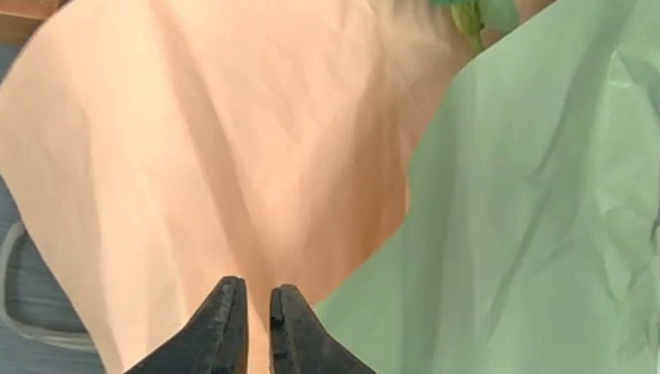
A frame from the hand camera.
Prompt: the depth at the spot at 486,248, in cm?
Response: 36.8 cm

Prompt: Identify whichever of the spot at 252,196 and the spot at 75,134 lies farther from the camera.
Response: The spot at 252,196

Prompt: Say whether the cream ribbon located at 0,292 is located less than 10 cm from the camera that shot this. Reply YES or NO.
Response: NO

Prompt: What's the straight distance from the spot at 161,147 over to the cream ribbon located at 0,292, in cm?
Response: 12.5 cm

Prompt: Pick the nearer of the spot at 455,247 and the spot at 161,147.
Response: The spot at 161,147

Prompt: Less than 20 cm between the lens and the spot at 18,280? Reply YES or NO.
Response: NO

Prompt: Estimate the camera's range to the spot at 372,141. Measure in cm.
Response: 40.1 cm

